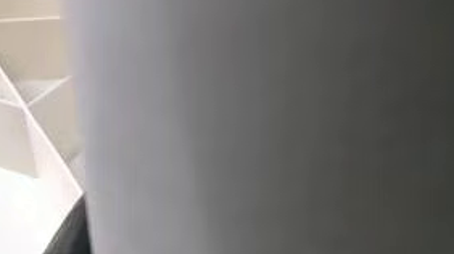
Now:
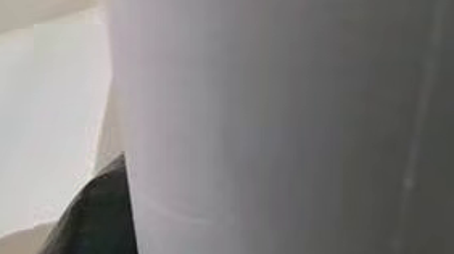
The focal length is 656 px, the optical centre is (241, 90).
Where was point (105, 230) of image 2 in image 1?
on the gripper
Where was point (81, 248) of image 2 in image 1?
on the gripper
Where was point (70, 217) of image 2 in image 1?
on the gripper
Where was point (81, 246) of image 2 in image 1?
on the gripper
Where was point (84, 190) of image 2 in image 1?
on the gripper
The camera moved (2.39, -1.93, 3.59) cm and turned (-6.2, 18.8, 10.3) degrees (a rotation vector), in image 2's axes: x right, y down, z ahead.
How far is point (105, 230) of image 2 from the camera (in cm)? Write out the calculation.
Same point in image 1: it moves with the camera, so can't triangulate
Estimated depth: about 6.5 cm
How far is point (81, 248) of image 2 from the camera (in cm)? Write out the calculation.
Same point in image 1: it moves with the camera, so can't triangulate
Estimated depth: about 6.3 cm
